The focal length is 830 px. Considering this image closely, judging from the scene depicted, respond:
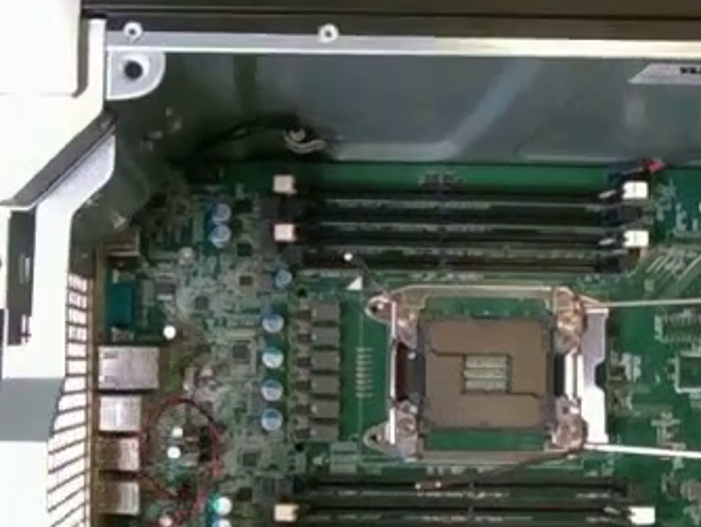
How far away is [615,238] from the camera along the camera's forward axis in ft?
1.199

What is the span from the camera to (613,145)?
35.0 cm

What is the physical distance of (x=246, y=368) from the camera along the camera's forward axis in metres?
0.353

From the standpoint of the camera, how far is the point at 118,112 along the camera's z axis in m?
0.224

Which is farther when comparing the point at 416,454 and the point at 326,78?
the point at 416,454

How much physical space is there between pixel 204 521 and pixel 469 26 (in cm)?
22.9

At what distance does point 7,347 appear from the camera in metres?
0.212

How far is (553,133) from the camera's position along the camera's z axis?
0.333 m

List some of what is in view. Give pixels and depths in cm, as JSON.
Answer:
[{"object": "motherboard", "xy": [687, 349], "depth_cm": 37.4}, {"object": "processor socket", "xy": [477, 372], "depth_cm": 36.1}]

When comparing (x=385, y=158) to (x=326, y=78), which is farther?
(x=385, y=158)

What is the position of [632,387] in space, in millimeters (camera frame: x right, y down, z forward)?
(122, 54, 369)

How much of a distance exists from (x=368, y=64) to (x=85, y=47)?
8.5 cm

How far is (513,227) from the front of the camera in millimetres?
371

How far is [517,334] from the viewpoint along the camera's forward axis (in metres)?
0.365

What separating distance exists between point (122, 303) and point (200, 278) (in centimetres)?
3.5

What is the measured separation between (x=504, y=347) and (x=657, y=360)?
0.068m

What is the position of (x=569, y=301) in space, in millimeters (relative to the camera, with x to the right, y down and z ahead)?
(94, 17, 368)
